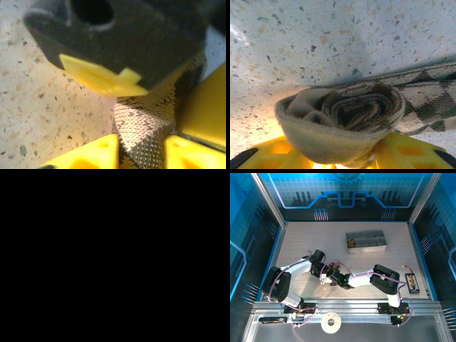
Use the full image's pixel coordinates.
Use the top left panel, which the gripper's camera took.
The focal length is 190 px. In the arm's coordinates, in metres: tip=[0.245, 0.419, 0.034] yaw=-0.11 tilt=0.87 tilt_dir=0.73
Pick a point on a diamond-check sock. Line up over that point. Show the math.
Diamond-check sock: pixel (138, 135)
Spot straight below the gripper: (142, 144)
Offset right in the picture ~ -0.007 m
Offset up in the picture ~ 0.005 m
Picture right, in the arm's axes = (cos(yaw), sin(yaw)) = (cos(-0.11), sin(-0.11)) = (0.994, -0.110)
Picture up, in the arm's axes = (-sin(yaw), cos(yaw)) = (0.110, 0.994)
Move = offset right * picture right + offset up * picture up = -0.007 * (0.994, -0.110) + 0.005 * (0.110, 0.994) = (-0.006, 0.006) m
New position = tip + move = (0.245, 0.419) + (-0.006, 0.006) = (0.239, 0.425) m
Length of the move = sqrt((-0.006)**2 + 0.006**2) = 0.008 m
Already lined up (within 0.02 m)? 0.008 < 0.02, so yes
